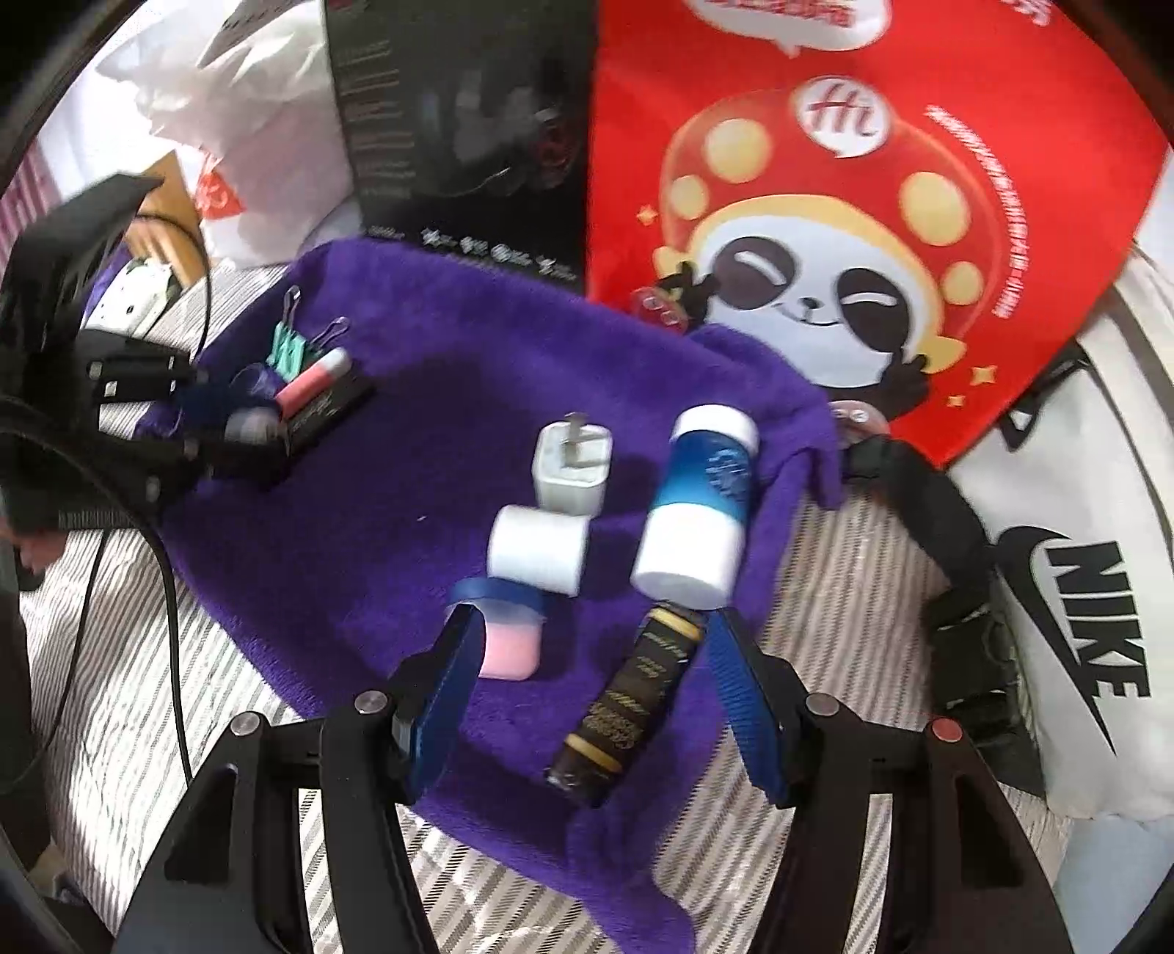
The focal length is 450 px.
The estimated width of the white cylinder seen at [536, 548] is 1.3 inches.
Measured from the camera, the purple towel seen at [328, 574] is 6.6 inches away.
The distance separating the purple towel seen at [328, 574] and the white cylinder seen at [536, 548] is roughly 3.8 inches.
